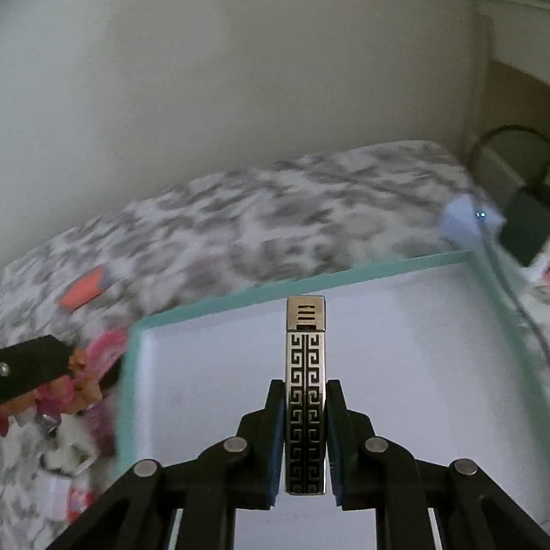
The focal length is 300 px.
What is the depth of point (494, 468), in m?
0.150
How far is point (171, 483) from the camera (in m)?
0.064
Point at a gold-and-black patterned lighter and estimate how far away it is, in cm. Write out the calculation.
Position in the image: (304, 370)
Edge pixels: (287, 395), (324, 395)
Apparent span = 324 − 287 = 37 px
Real span ≈ 1.4 cm
Distance = focal length × real span / apparent span = 300 × 1.4 / 37 = 11.4 cm
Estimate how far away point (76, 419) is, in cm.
19.4
